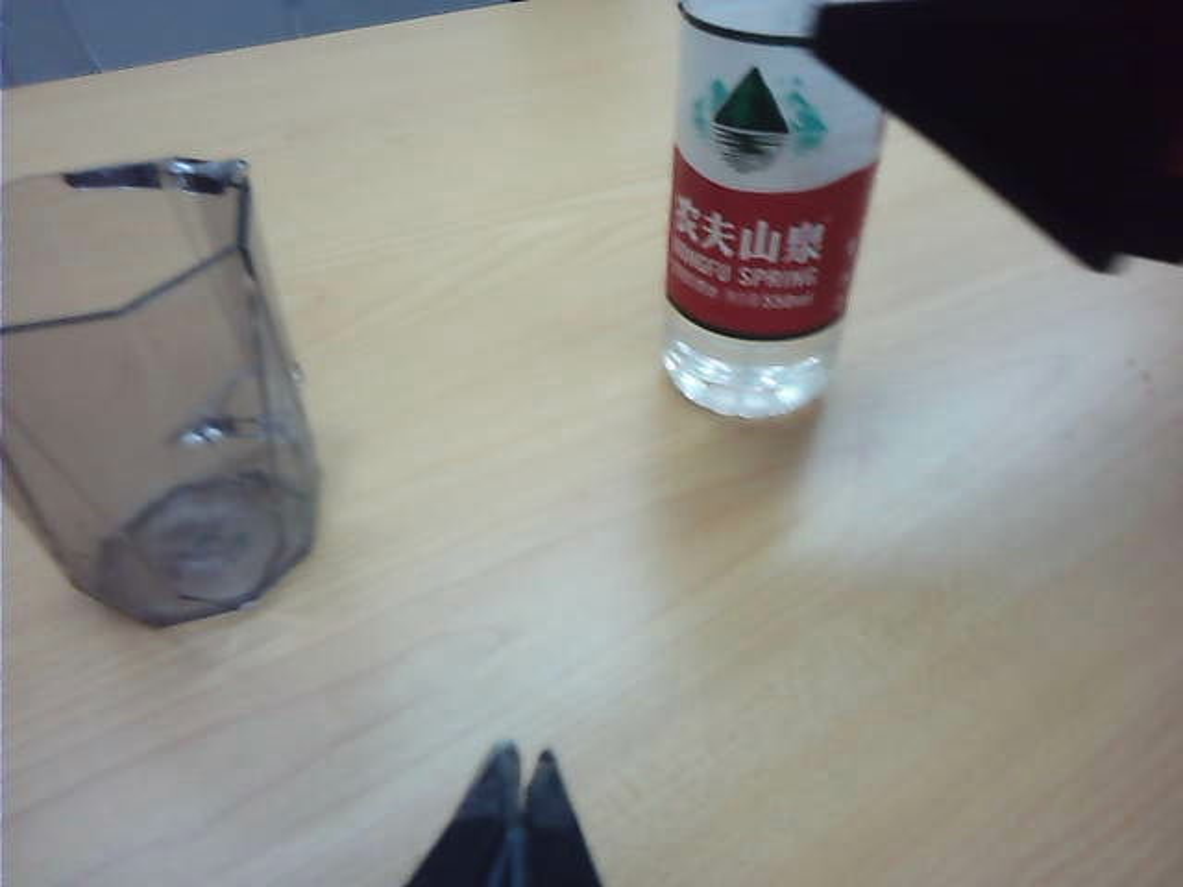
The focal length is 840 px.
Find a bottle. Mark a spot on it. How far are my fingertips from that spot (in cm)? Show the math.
Where the fingertips would meet: at (525, 782), depth: about 9.5 cm
Bottle: at (779, 137), depth: about 22.8 cm
Forward = object depth - fingertip depth = 22.8 - 9.5 = 13.3 cm
Right of the fingertips: about 5.6 cm
Down from the fingertips: about -12.1 cm
Straight-line distance = sqrt(forward^2 + right^2 + down^2) = sqrt(13.3^2 + 5.6^2 + (-12.1)^2) = 18.8 cm
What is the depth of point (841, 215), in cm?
24.8
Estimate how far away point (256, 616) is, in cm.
23.7
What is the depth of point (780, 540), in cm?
25.7
